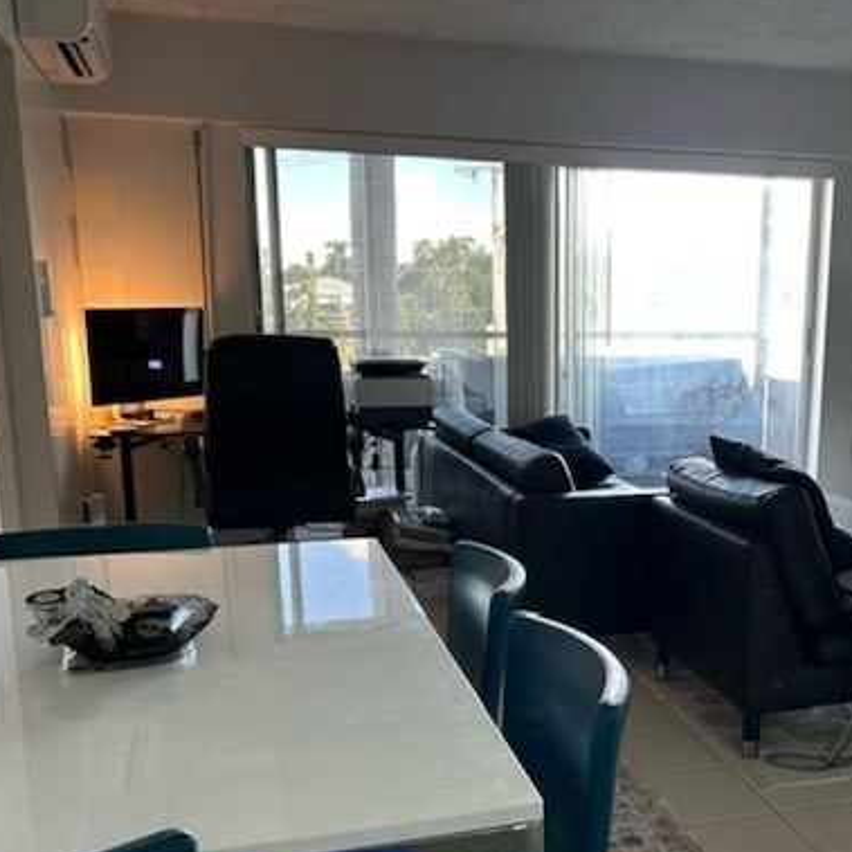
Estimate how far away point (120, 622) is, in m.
1.495
